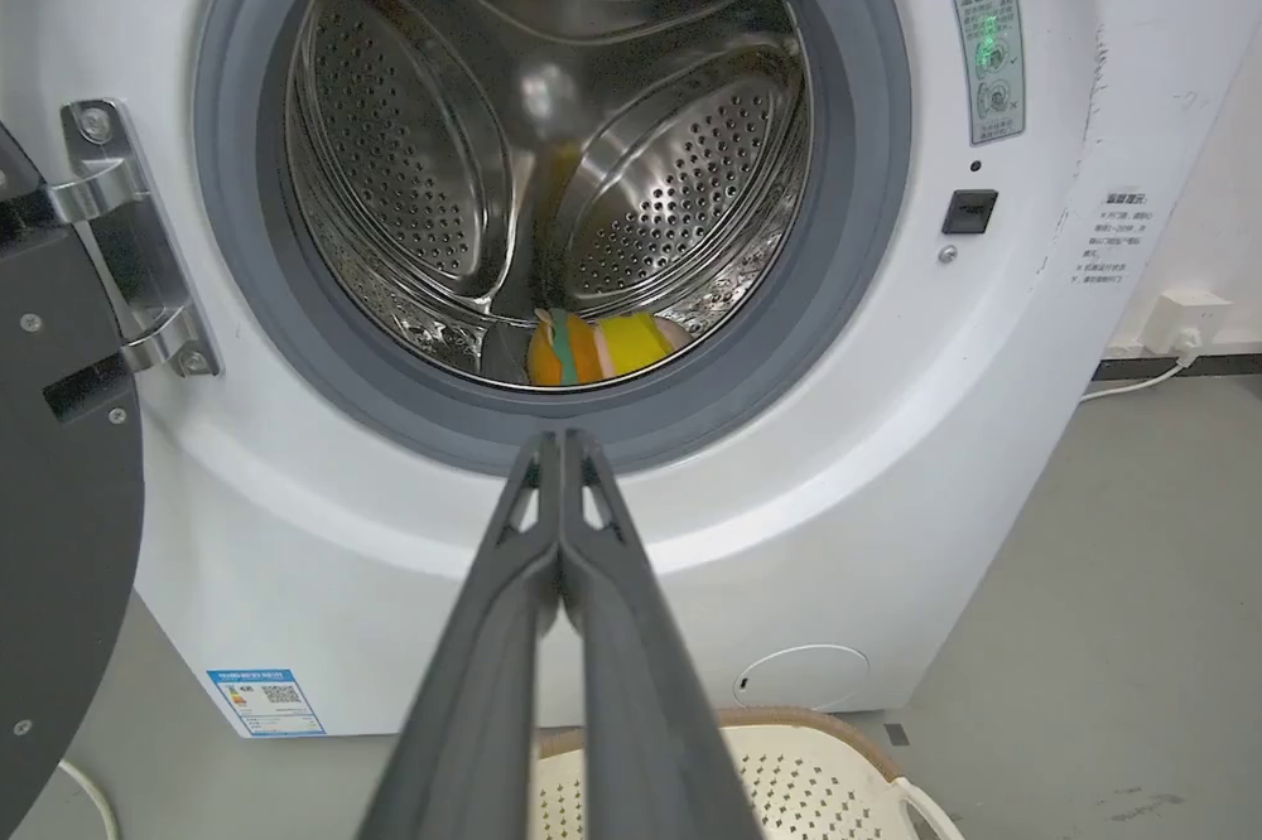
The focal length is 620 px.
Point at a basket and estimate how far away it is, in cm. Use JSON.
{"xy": [829, 791], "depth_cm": 44.8}
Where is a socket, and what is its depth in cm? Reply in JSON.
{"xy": [1189, 308], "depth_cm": 89.6}
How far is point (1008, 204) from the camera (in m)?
0.301
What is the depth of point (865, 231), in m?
0.306
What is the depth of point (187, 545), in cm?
40.1
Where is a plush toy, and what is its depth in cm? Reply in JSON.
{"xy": [583, 352], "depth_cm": 58.3}
